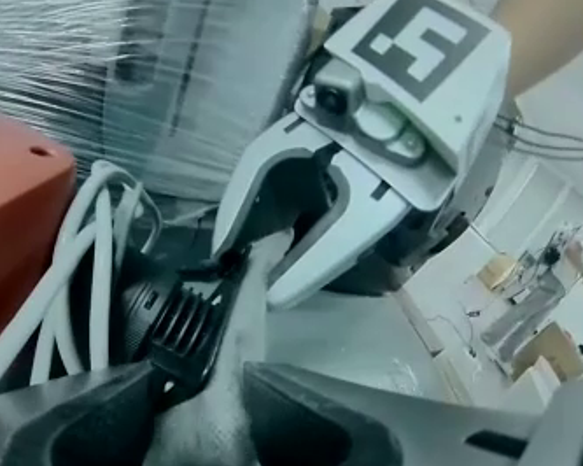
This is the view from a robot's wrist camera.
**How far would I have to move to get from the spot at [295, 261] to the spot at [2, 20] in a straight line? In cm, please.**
45.7

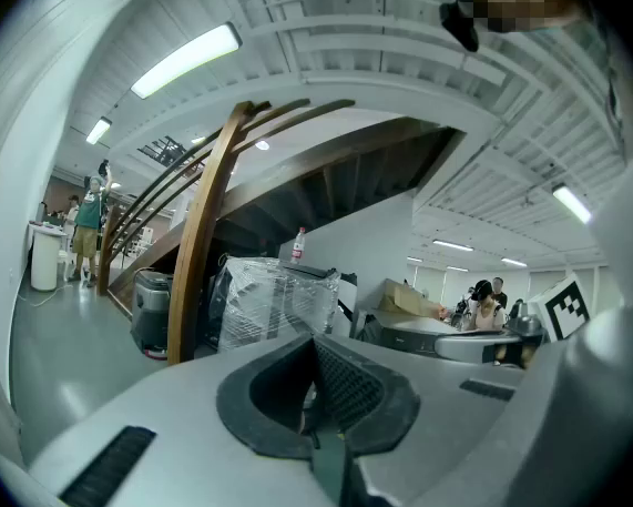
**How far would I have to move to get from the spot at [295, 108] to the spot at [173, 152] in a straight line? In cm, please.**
246.3

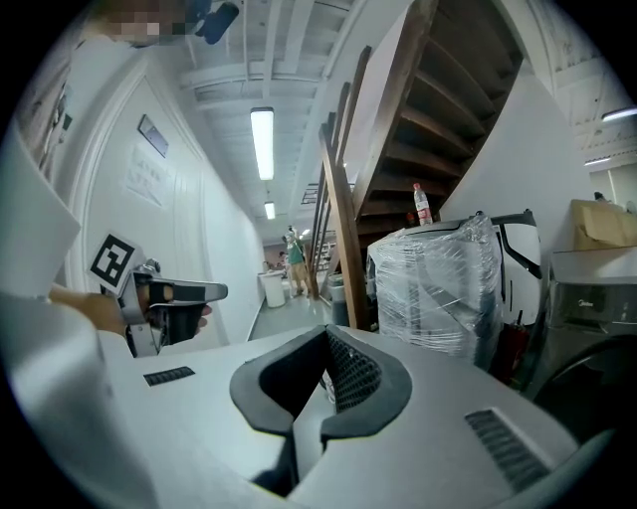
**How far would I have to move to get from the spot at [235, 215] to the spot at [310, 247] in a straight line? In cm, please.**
159.9

